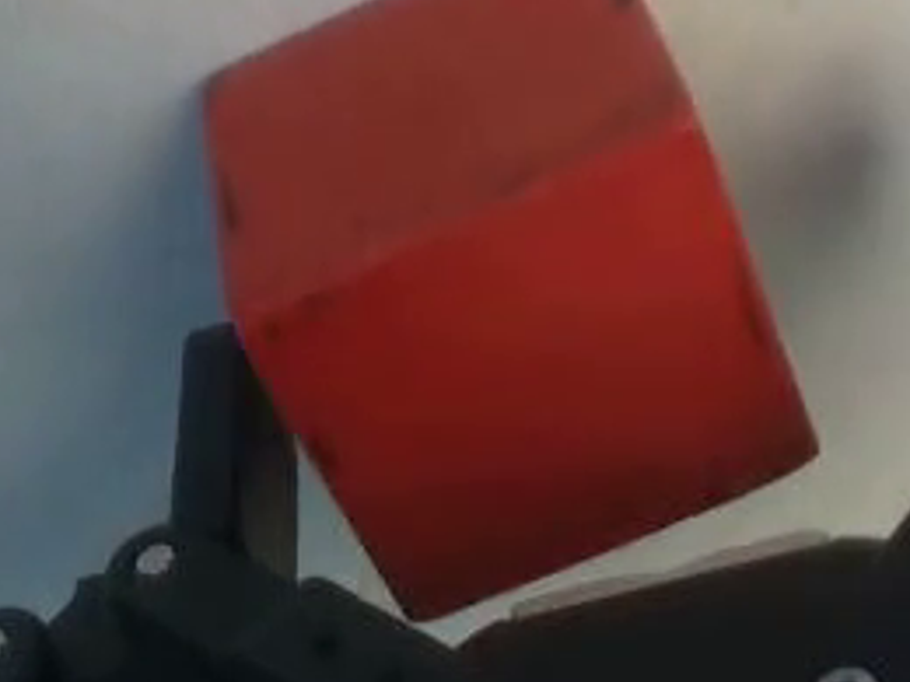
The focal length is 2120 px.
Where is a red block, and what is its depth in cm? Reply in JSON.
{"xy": [502, 309], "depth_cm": 21.1}
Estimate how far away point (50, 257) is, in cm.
26.0
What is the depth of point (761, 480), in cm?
22.9
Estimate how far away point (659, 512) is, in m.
0.230
